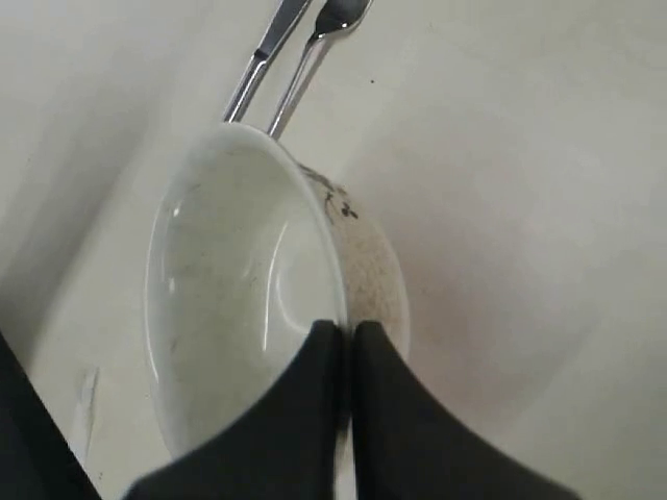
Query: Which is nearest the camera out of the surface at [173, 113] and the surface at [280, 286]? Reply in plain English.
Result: Looking at the surface at [173, 113] and the surface at [280, 286], what sits nearer the lens is the surface at [280, 286].
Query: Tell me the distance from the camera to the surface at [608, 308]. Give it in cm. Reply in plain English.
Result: The distance between the lens and the surface at [608, 308] is 19.8 cm.
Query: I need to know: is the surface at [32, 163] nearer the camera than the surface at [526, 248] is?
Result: No
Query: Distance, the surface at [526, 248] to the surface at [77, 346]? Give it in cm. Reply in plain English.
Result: The direct distance between the surface at [526, 248] and the surface at [77, 346] works out to 29.5 cm.
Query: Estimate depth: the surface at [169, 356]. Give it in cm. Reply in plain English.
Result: The distance from the camera to the surface at [169, 356] is 19.2 cm.
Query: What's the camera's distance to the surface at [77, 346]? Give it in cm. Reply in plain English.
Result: From the lens, the surface at [77, 346] is about 35.0 cm away.
